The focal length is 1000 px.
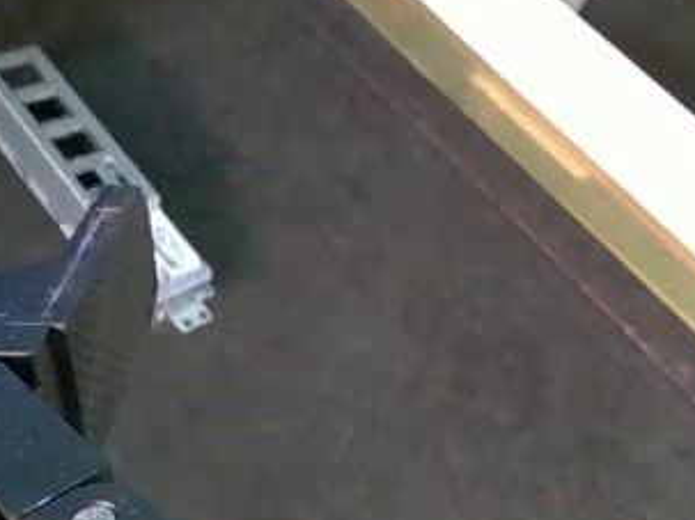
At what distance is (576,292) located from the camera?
0.46m

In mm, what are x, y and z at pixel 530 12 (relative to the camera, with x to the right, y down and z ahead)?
(118, -159, 624)

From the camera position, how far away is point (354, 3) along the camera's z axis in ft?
1.68

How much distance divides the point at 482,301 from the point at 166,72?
0.572 ft

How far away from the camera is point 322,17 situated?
19.59 inches

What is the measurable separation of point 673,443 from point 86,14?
320 mm

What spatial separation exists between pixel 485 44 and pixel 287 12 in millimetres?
145

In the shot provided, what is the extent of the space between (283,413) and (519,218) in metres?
0.16

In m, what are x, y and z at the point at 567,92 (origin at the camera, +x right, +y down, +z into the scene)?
(0.133, -0.101, 0.588)

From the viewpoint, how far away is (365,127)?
18.53 inches

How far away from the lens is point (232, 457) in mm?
360

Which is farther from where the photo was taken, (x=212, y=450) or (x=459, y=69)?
(x=459, y=69)

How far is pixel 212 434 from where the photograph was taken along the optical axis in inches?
14.29

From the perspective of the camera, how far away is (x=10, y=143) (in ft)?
1.29

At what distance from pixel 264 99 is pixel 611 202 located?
0.18 meters

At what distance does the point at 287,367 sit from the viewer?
1.272 ft

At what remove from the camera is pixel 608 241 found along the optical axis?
47.8 centimetres

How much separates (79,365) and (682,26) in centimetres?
141.6

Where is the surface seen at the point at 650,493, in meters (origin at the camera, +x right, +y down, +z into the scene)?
(0.123, 0.094, 0.407)
